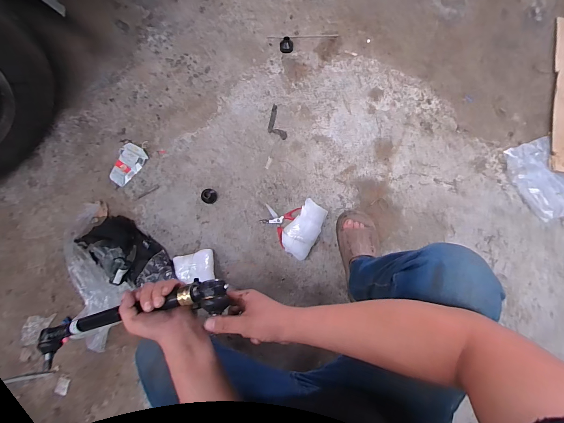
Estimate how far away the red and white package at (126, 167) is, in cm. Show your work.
Edges: (140, 146), (113, 182)
Physical size ≈ 13.4 cm
Apparent size = √((140 − 113)² + (182 − 146)²) = 45 px
Focal length ≈ 290 px
Distance from the camera = focal length × physical size / apparent size = 290 × 13.4 / 45 = 86.4 cm
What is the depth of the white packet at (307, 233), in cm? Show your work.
Edges: (320, 206), (288, 253)
Physical size ≈ 16.1 cm
Apparent size = √((320 − 288)² + (253 − 206)²) = 57 px
Distance from the camera = focal length × physical size / apparent size = 290 × 16.1 / 57 = 81.9 cm
